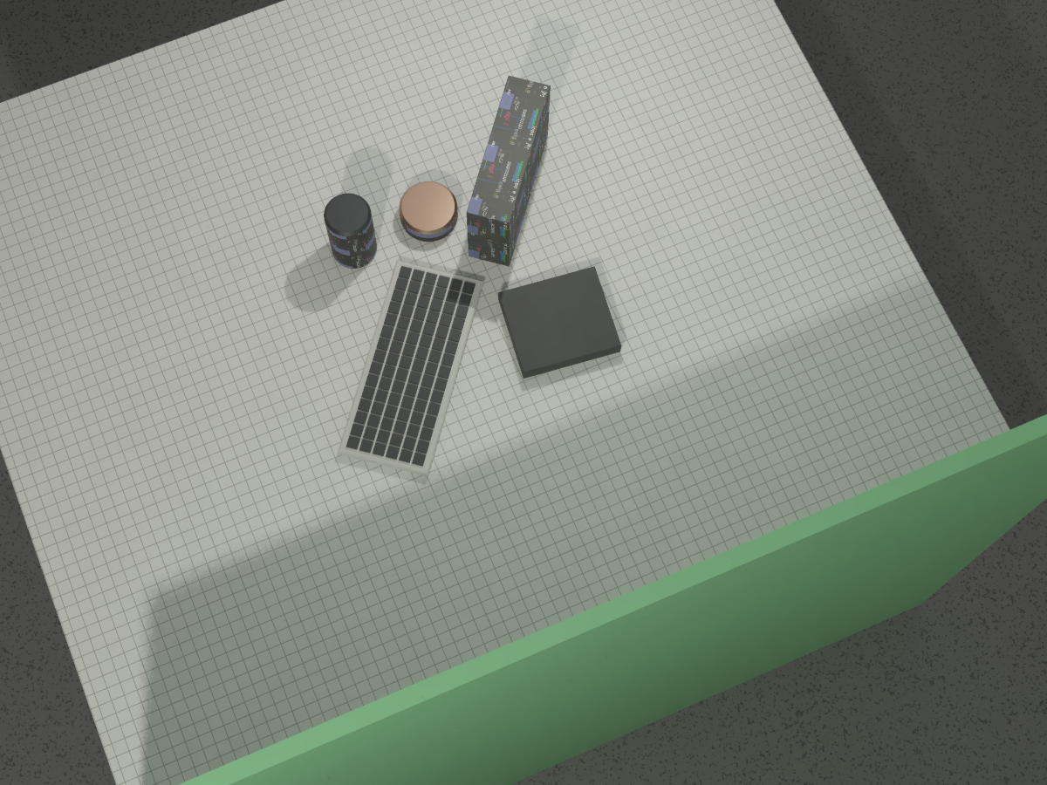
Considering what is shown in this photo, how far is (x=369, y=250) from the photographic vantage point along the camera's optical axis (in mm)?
2364

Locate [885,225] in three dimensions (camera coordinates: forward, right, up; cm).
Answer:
(243.2, 53.3, 24.6)

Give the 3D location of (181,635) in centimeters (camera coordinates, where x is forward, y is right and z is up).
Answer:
(222.4, -46.0, -32.7)

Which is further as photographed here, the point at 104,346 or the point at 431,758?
the point at 104,346

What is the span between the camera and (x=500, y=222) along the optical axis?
226.7cm

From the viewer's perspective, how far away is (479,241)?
234.5 cm

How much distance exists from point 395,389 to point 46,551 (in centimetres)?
52.6

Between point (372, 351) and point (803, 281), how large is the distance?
63.2 cm

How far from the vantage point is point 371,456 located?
2294 millimetres

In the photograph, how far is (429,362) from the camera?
2.340 metres

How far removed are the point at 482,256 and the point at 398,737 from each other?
0.806 m

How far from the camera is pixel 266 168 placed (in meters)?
2.450

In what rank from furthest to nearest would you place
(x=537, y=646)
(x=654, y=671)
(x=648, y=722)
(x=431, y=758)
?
(x=648, y=722) > (x=654, y=671) > (x=431, y=758) > (x=537, y=646)

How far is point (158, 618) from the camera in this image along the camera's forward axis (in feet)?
7.319

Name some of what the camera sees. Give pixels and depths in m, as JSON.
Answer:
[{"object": "box", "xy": [508, 171], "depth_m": 2.286}]

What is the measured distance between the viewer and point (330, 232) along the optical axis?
2300mm

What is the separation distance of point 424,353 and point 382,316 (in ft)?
0.277

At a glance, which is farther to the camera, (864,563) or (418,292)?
(418,292)
